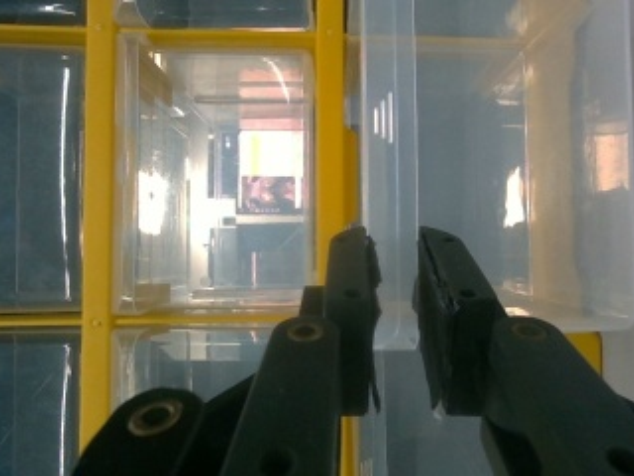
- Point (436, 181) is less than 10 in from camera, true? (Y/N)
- Y.
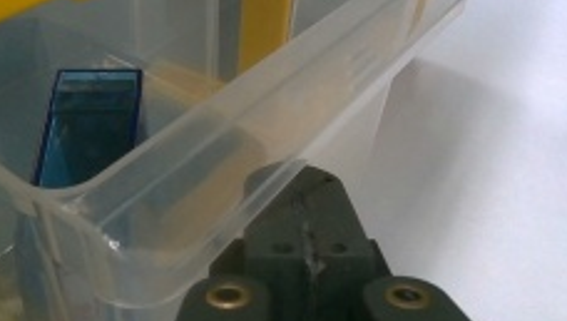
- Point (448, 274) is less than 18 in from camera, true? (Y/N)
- Y.
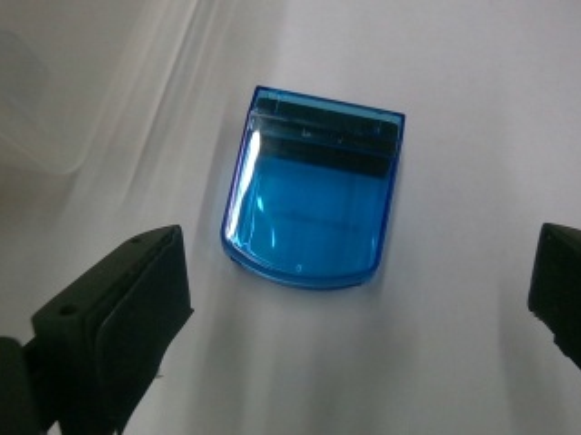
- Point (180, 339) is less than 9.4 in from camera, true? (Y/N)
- Y.
